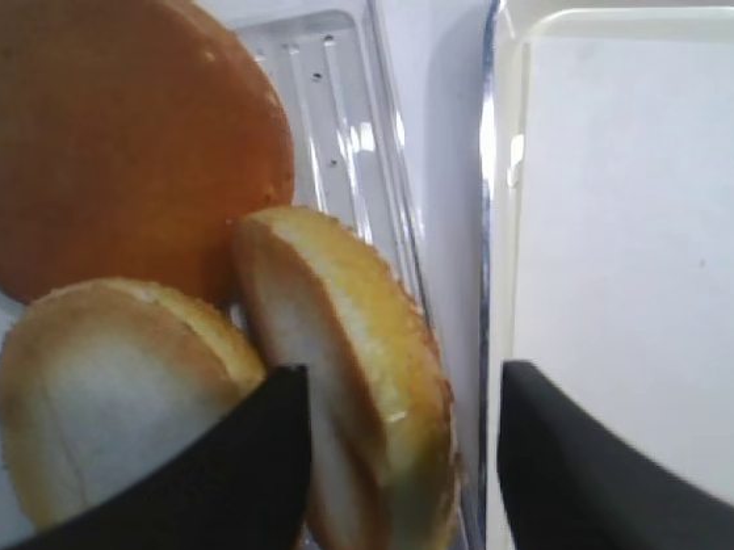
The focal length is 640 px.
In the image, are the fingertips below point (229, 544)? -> no
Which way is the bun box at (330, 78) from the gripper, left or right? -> left
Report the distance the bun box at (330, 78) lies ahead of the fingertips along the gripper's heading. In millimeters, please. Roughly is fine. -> 112 millimetres
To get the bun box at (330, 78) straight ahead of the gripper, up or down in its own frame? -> up
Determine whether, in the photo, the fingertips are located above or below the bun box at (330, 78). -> below
